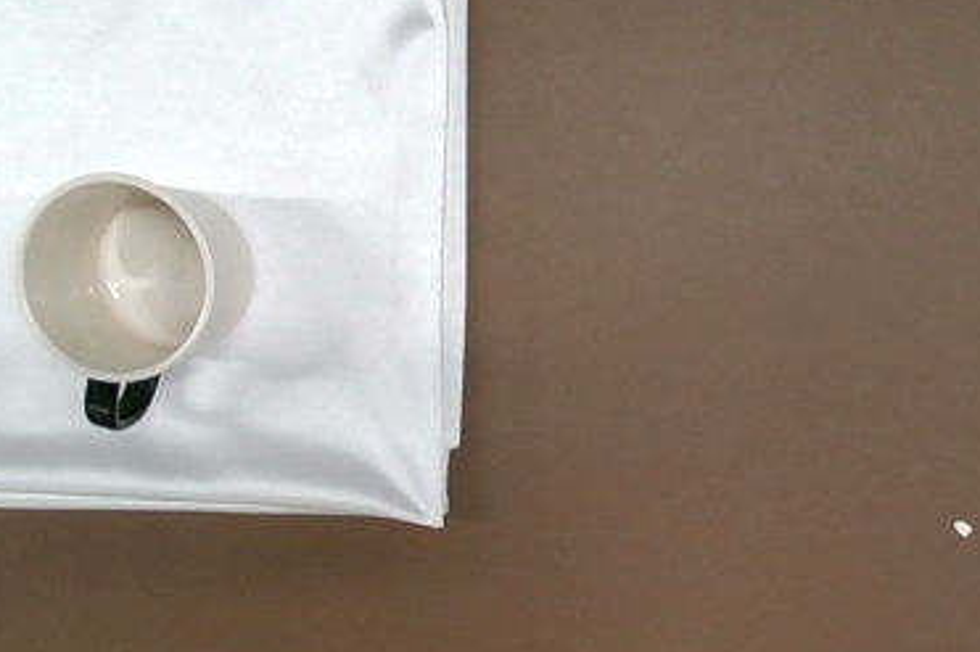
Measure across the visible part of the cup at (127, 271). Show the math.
Physical size ~ 11.2 cm
Endpoints: (53, 346), (203, 196)
Size in the image = sqrt((203 - 53)**2 + (346 - 196)**2) = 212 px
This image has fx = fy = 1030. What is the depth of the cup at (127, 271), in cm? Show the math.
Distance = focal length * physical size / size in the image = 1030 * 11.2 / 212 = 54.4 cm
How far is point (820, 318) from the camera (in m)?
0.542
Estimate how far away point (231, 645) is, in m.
0.594
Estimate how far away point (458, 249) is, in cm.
53.7
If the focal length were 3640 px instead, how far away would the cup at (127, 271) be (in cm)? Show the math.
Distance = focal length * physical size / size in the image = 3640 * 11.2 / 212 = 192.3 cm
